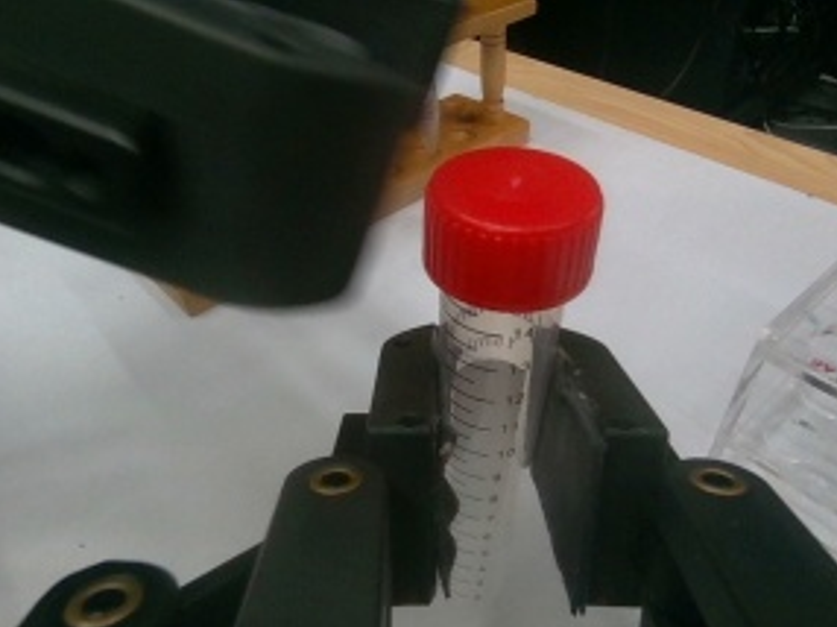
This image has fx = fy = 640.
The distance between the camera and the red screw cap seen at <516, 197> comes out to 6.1 cm.
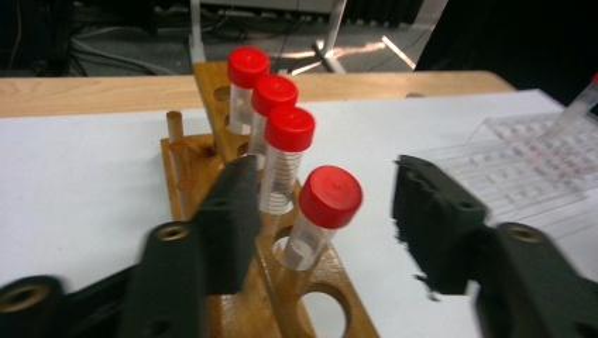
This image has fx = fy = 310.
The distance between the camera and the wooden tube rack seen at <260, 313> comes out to 18.3 cm.
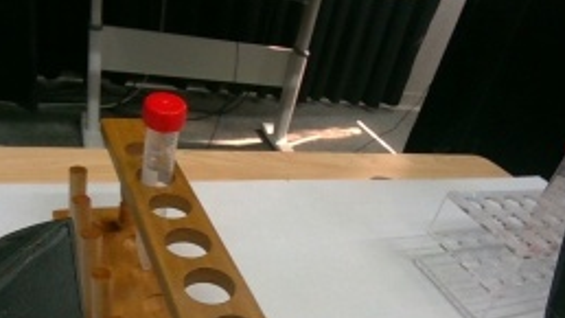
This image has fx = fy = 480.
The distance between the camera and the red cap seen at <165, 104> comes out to 23.6 cm.
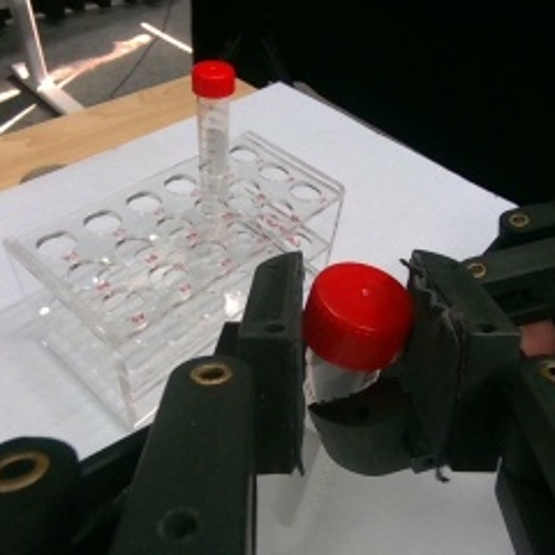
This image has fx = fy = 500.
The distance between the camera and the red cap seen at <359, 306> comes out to 9.3 cm.
